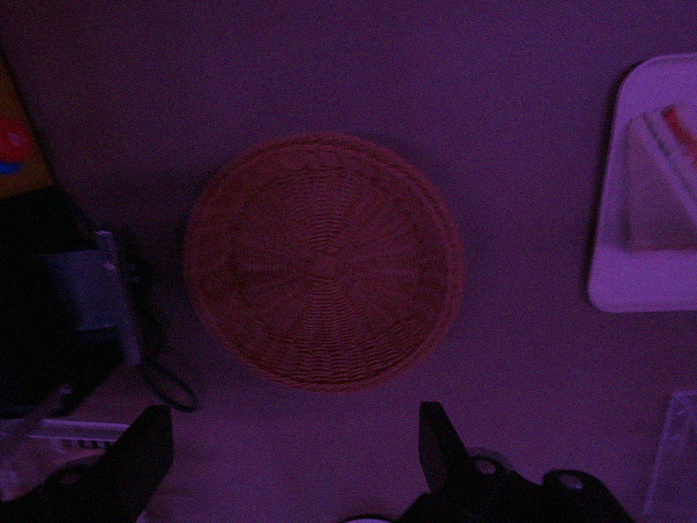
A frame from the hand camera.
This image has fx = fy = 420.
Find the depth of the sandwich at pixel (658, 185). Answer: Around 405 mm.
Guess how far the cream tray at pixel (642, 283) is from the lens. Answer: Around 477 mm.
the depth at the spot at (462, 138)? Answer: Around 433 mm.
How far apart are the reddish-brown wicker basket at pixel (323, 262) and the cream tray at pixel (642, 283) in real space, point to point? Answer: Around 362 mm.
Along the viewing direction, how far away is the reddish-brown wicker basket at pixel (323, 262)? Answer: Around 481 mm.
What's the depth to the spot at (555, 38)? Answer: Around 393 mm.
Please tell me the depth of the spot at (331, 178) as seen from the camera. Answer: Around 444 mm.
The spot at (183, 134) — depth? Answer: Around 448 mm.
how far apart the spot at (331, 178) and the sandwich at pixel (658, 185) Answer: Around 320 mm.
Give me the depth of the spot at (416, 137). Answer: Around 435 mm.
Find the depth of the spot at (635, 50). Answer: Around 393 mm.
